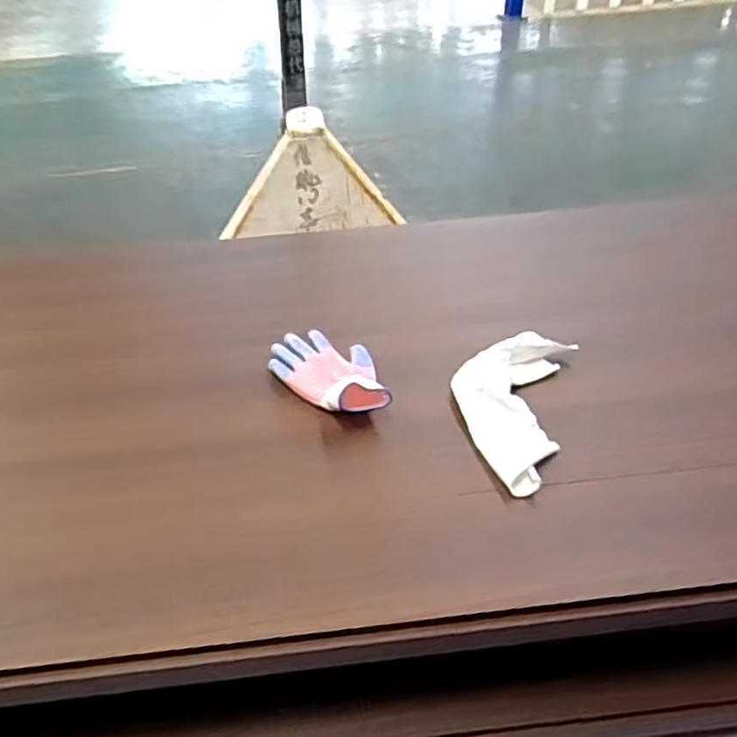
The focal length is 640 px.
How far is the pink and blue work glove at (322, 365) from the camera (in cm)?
80.1
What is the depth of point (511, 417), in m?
0.726
